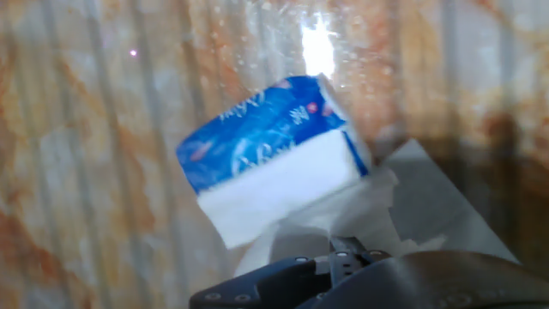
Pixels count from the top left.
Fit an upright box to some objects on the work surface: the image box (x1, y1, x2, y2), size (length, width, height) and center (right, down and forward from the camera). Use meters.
- blue tissue pack: [176, 76, 368, 194], [0.152, 0.082, 0.046], [-0.005, -0.020, 0.341] m

